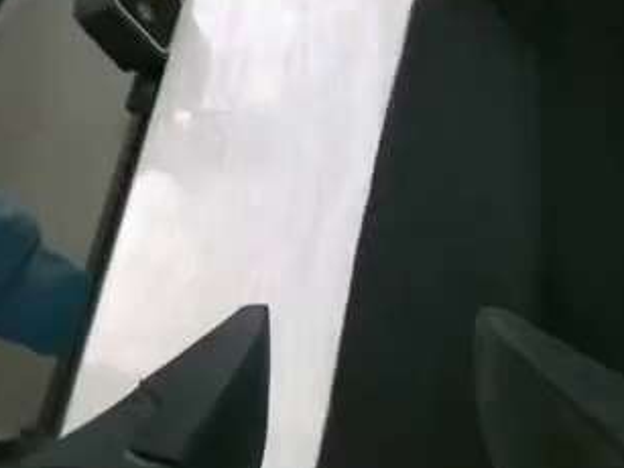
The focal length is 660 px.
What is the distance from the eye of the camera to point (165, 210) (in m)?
0.296

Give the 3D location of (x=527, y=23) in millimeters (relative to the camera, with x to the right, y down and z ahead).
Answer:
(88, -86, 268)

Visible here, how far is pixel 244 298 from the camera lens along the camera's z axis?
25.9 cm

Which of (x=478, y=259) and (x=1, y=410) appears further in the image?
(x=1, y=410)

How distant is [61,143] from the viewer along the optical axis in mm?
1555

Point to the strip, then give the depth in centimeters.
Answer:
[515, 255], 22.4 centimeters

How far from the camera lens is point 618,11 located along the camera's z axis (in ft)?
0.830

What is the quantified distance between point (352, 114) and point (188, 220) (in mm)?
84

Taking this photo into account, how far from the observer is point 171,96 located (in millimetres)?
331

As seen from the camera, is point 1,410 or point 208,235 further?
point 1,410

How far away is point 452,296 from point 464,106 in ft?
0.260

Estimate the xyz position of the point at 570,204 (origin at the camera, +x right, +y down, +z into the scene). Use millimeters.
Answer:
(88, -10, 225)

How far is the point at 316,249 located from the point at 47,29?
1.853 meters

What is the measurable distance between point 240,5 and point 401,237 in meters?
0.174

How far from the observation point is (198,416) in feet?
0.224

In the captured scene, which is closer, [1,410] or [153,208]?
[153,208]

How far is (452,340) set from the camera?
219 millimetres

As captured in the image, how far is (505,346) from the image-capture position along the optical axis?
0.093 metres
